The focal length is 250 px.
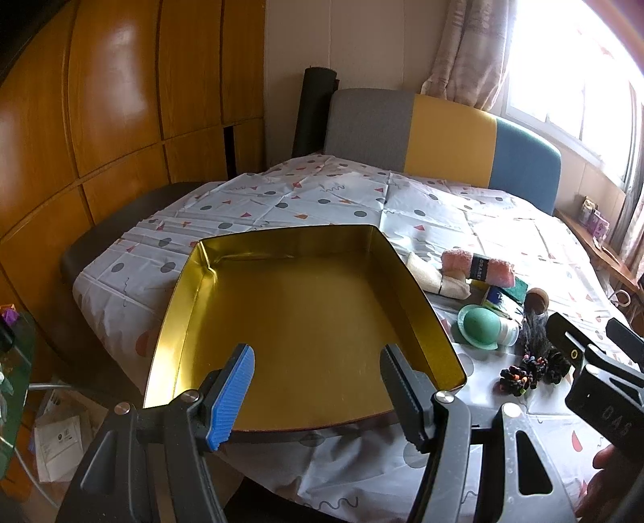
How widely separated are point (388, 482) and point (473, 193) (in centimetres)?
93.6

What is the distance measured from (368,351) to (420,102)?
3.455 ft

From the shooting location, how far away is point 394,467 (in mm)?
164

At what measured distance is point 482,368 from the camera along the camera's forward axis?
0.23 meters

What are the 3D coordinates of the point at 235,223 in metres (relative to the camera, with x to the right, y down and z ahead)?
(-0.167, -0.120, 0.485)

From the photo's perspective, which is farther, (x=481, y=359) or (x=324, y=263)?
(x=324, y=263)

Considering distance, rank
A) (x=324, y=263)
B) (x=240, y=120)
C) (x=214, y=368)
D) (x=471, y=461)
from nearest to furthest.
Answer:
(x=471, y=461) < (x=214, y=368) < (x=324, y=263) < (x=240, y=120)

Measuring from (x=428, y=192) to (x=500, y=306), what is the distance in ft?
1.57

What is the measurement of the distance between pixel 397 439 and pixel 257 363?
162mm

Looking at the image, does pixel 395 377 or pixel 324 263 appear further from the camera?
pixel 324 263

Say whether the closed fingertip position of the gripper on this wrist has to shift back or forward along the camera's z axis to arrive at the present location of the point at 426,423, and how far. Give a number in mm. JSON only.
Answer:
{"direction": "back", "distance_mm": 66}

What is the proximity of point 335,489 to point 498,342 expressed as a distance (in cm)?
25.8

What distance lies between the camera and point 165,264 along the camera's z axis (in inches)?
15.04

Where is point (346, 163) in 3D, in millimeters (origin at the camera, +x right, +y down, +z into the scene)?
(112, -432, 835)

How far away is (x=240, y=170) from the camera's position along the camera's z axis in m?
1.23

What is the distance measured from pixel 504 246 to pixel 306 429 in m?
0.60

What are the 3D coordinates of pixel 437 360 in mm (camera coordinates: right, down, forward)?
(123, 81, 221)

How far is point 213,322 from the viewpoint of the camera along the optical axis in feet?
0.95

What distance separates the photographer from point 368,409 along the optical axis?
0.687 feet

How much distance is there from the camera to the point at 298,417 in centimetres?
20.2

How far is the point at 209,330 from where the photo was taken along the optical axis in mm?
279

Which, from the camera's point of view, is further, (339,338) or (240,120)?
(240,120)

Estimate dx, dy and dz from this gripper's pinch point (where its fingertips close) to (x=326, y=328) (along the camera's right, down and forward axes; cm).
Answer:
(1.2, 2.1, 15.4)

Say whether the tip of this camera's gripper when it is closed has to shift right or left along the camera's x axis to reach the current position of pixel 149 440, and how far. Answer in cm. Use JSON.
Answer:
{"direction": "left", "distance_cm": 5.6}

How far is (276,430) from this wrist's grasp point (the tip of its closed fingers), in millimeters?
74

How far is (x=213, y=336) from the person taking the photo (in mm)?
272

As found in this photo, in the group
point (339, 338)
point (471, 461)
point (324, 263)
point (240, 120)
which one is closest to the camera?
point (471, 461)
